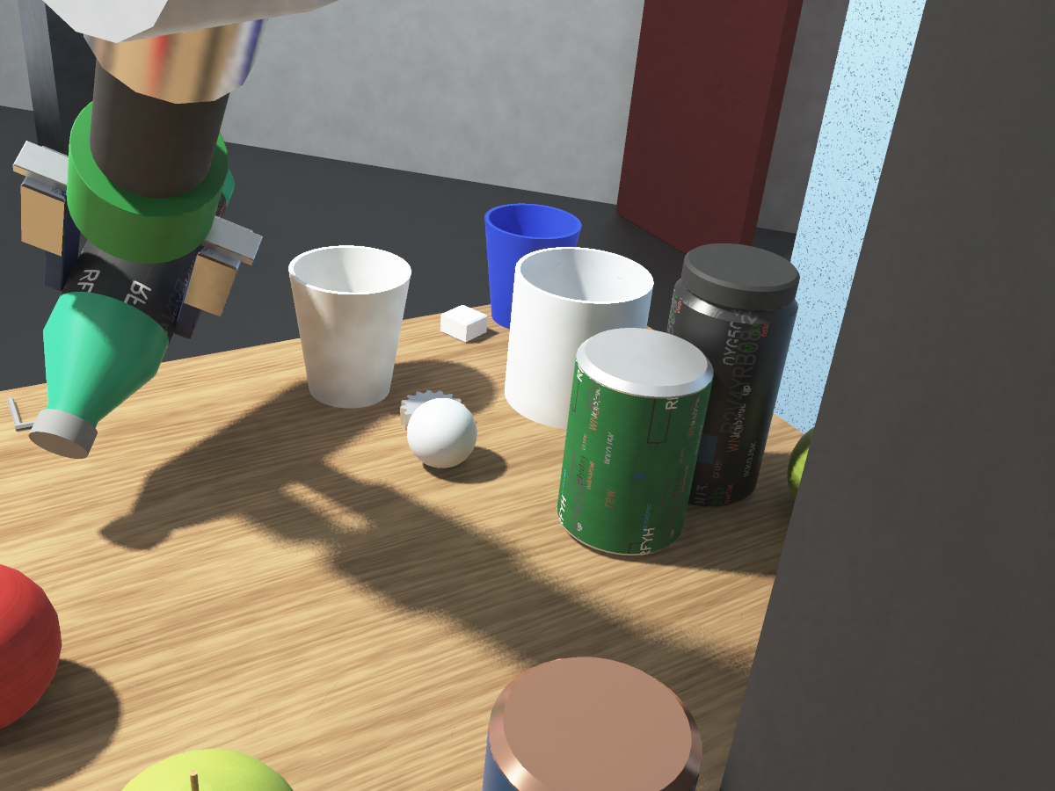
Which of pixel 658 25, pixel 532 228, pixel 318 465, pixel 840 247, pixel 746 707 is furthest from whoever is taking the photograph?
pixel 658 25

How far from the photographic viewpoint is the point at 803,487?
26.5cm

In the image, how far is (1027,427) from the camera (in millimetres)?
151

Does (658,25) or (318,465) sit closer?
(318,465)

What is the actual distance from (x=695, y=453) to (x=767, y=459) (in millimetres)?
135

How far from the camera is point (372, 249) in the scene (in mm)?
718

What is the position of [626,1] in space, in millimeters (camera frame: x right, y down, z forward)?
(274, -1091, 2947)

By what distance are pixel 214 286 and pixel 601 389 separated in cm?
20.3

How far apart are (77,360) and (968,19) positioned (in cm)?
47.3

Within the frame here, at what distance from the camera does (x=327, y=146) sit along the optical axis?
3348 millimetres

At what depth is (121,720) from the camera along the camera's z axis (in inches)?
18.31

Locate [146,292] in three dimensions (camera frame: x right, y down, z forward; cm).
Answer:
(-20.2, -5.5, 56.5)

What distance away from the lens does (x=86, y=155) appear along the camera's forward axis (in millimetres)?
454

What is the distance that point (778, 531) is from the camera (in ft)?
2.067

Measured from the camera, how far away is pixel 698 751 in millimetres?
324

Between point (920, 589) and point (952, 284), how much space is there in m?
0.053

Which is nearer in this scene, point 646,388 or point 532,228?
point 646,388
